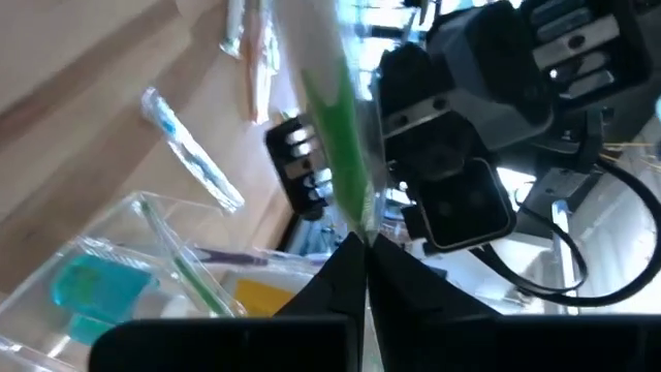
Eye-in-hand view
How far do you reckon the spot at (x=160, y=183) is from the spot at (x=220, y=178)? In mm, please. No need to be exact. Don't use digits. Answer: seventy-eight millimetres
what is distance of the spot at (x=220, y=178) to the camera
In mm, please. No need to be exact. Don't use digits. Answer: three hundred sixty-three millimetres
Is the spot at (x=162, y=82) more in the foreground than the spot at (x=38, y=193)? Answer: no
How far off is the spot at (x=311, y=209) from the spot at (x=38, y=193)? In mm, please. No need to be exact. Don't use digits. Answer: one hundred sixty-six millimetres
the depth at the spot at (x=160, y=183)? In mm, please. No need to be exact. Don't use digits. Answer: two hundred ninety millimetres
